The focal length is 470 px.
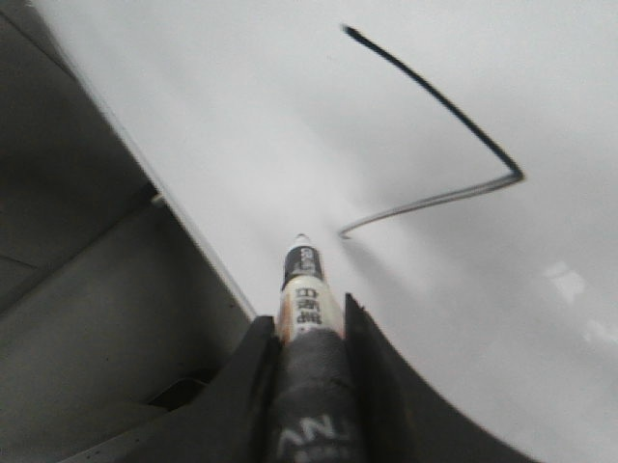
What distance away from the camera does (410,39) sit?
0.177 metres

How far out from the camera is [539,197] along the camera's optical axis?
159 mm

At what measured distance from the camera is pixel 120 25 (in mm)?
382

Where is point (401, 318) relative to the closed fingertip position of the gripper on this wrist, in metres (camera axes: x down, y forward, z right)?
(0.018, 0.123, 0.045)

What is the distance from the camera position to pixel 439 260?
20.3 cm

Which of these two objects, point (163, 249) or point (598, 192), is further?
point (163, 249)

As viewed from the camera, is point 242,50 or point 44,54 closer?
point 242,50

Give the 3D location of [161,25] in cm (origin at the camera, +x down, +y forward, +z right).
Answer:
(-13.1, 32.2, -9.7)

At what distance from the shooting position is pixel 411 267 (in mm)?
219

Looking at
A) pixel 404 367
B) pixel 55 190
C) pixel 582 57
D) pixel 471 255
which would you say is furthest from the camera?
pixel 55 190

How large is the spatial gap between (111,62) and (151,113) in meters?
0.070

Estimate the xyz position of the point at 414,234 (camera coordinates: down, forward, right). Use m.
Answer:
(0.006, 0.210, 0.048)

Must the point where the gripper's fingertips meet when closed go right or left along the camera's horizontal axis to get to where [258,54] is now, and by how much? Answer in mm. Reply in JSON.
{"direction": "left", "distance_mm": 28}

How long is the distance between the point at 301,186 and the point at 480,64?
12.8cm

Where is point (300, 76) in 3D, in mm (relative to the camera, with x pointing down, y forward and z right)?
(-70, 233, -3)

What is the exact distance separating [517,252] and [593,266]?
0.026m

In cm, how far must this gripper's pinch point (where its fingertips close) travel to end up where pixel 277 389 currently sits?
3.7

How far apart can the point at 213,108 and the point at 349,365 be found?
0.258m

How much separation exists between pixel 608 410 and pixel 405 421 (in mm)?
139

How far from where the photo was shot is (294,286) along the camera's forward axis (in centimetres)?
12.8

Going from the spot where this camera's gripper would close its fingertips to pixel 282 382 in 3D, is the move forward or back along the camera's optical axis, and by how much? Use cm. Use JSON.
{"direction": "back", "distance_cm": 3.5}

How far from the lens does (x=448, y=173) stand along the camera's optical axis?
0.185 m

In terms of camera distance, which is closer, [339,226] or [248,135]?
[339,226]

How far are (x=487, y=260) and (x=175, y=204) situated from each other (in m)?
0.327

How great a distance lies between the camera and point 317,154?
24.5 cm

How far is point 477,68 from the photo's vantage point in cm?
16.1

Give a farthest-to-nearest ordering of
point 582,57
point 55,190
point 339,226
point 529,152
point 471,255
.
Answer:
point 55,190
point 339,226
point 471,255
point 529,152
point 582,57
